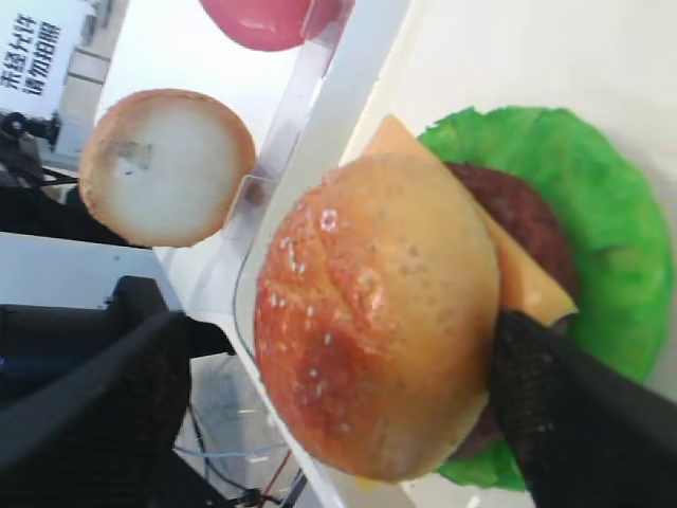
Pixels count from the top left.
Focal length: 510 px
Which of these two is further from the camera: the surface at <657, 196>, the surface at <531, 368>? Format: JSON
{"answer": "surface at <657, 196>"}
nearer the camera? the surface at <75, 298> or the surface at <577, 413>
Format: JSON
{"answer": "surface at <577, 413>"}
What is the distance between the camera and the surface at <357, 182>? (Unit: cm) Format: JSON
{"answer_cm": 13.6}
Looking at this photo, what's the depth of the surface at <593, 314>? (Unit: cm) Format: JSON
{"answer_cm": 14.4}
I'd like to know the distance between the surface at <447, 406> and the surface at <593, 314>. (Unit: cm) Format: JSON
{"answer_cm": 5.3}
In three-dimensional space, how far apart are the surface at <577, 413> and the surface at <531, 368>? (Unit: cm) Format: JSON
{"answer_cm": 1.7}
Give an estimate of the distance between the surface at <357, 182> and the surface at <75, 298>. (Unit: cm) Format: JSON
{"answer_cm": 89.0}
I'd like the distance from the camera to the surface at <447, 406>. (Unit: cm) Format: JSON
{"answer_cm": 12.1}
